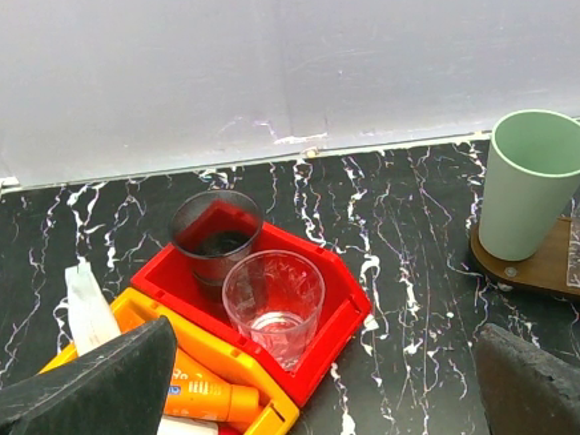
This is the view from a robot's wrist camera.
[request] Relative to the green cup at x=543, y=153, is the camera's pointing error a rightward one?
[reply] no
[request] Seen from the camera, does reaching the dark cup at x=214, y=228 from its right put the hand between the green cup at x=543, y=153 and the dark cup at x=214, y=228?
[reply] yes
